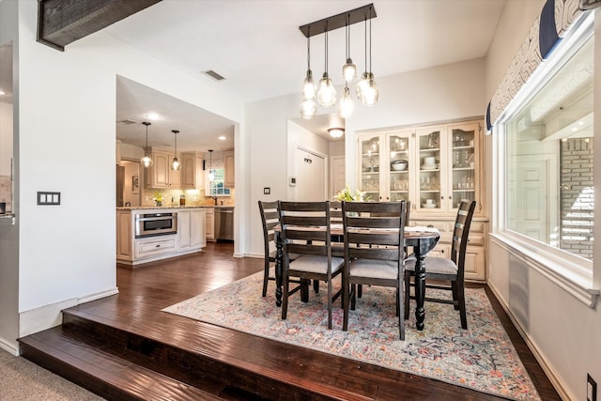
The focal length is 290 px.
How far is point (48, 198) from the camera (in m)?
2.439
